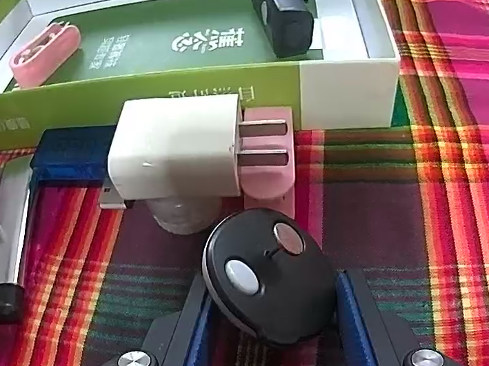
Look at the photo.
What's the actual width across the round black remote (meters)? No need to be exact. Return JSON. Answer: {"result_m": 0.04}
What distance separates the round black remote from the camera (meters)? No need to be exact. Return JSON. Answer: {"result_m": 0.11}
